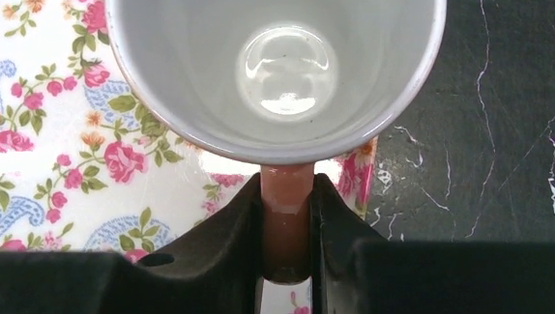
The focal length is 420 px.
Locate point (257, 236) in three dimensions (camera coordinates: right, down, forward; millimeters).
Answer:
(-4, 18, 99)

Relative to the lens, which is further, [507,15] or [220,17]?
[507,15]

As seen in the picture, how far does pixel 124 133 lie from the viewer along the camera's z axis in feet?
0.672

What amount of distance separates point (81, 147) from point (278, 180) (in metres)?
0.126

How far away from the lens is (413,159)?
200 millimetres

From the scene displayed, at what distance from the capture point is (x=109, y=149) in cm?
20.5

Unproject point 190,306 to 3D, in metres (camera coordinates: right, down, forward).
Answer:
(-0.010, 0.018, 0.051)

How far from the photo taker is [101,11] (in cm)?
20.8

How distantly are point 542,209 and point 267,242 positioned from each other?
0.493 ft

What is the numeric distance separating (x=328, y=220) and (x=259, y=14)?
83mm

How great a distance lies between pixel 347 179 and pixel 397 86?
0.097 m

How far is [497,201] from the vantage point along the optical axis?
197 millimetres

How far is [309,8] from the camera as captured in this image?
0.144m

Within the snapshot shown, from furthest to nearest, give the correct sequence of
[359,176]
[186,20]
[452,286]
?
[359,176]
[186,20]
[452,286]

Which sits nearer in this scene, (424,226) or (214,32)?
(214,32)

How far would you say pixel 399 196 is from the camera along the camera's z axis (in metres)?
0.200

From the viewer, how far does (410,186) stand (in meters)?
0.199

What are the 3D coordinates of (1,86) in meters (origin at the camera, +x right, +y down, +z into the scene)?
(-0.133, -0.034, 0.210)

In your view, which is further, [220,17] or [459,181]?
[459,181]

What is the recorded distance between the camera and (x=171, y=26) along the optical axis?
4.59 inches

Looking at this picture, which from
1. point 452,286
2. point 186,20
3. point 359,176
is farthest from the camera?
point 359,176

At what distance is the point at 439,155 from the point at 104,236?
163 millimetres

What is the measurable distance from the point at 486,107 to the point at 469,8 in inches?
2.03
